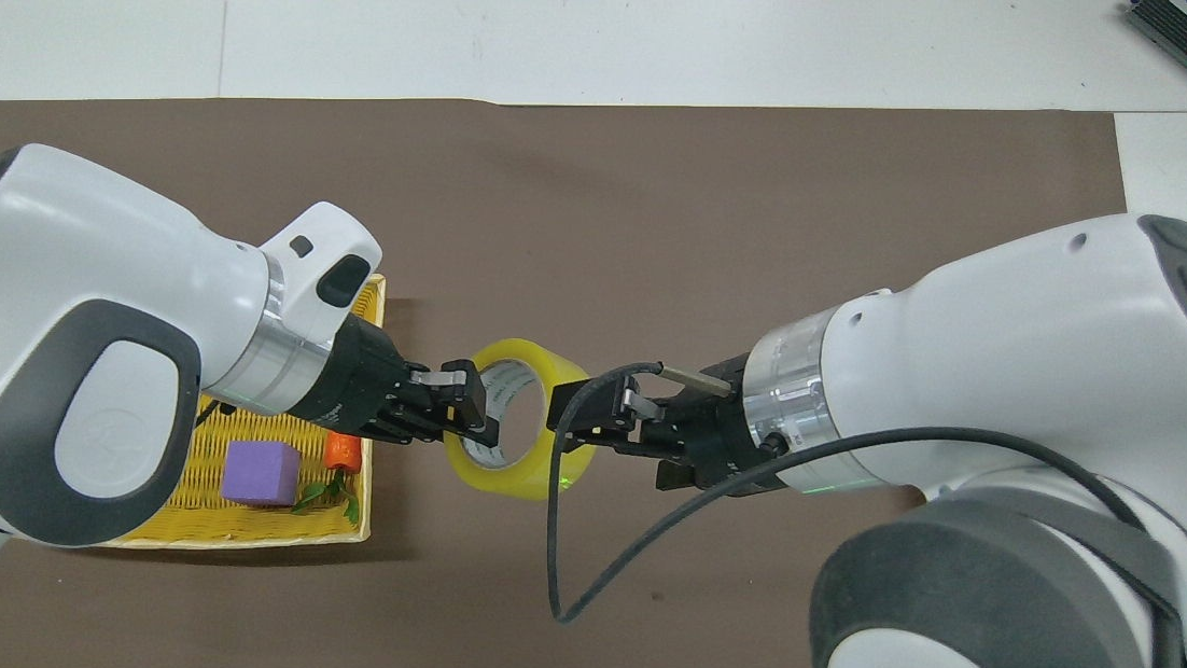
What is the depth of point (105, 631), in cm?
82.3
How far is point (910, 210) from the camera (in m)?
0.92
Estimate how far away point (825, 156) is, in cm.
92.8
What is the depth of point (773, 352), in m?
0.36
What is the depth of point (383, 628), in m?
0.85
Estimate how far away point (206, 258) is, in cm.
37.5
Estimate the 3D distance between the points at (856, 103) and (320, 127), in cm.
67.9
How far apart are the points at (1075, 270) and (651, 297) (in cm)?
65.4
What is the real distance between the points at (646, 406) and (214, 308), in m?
0.24
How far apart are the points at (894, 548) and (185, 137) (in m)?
0.95
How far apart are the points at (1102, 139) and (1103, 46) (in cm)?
13.5
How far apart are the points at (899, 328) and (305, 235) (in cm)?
32.2
